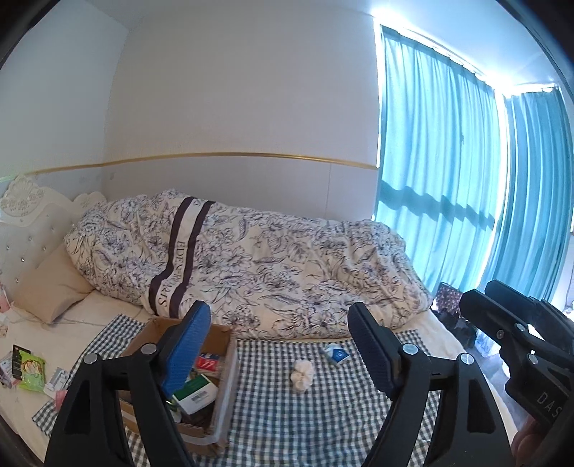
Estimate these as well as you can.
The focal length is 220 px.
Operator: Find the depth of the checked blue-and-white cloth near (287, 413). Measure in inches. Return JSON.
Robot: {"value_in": 15.6}
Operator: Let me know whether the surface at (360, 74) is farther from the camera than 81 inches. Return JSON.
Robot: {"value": false}
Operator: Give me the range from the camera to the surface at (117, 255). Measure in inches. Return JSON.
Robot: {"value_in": 28.4}
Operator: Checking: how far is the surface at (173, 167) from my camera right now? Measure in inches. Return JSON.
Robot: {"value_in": 50.5}
